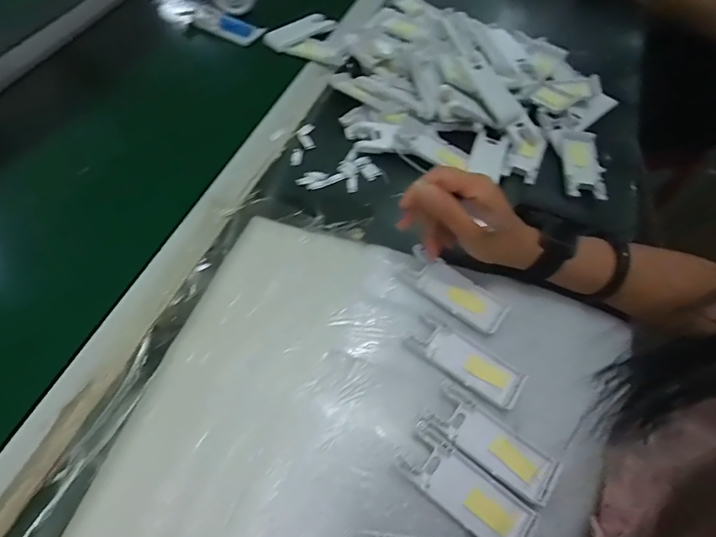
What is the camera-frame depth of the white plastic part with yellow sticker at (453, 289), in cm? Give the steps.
Edge pixels: (411, 264), (499, 325)
True size parallel to the image plane: about 10.1 cm
Size in pixels = sqrt((499 - 411)^2 + (325 - 264)^2) = 107 px
Focal length: about 440 px
Depth = focal length * true size / size in pixels = 440 * 10.1 / 107 = 41.5 cm
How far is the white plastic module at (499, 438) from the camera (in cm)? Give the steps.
Edge pixels: (441, 392), (556, 481)
True size parallel to the image plane: about 11.4 cm
Size in pixels = sqrt((556 - 441)^2 + (481 - 392)^2) = 145 px
Depth = focal length * true size / size in pixels = 440 * 11.4 / 145 = 34.6 cm
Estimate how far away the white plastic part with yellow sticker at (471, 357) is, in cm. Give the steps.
Edge pixels: (408, 336), (513, 407)
True size parallel to the image plane: about 11.0 cm
Size in pixels = sqrt((513 - 408)^2 + (407 - 336)^2) = 127 px
Depth = focal length * true size / size in pixels = 440 * 11.0 / 127 = 38.1 cm
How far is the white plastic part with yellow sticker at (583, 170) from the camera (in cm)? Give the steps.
Edge pixels: (585, 131), (596, 199)
True size parallel to the image plane: about 8.1 cm
Size in pixels = sqrt((596 - 585)^2 + (199 - 131)^2) = 69 px
Depth = focal length * true size / size in pixels = 440 * 8.1 / 69 = 51.7 cm
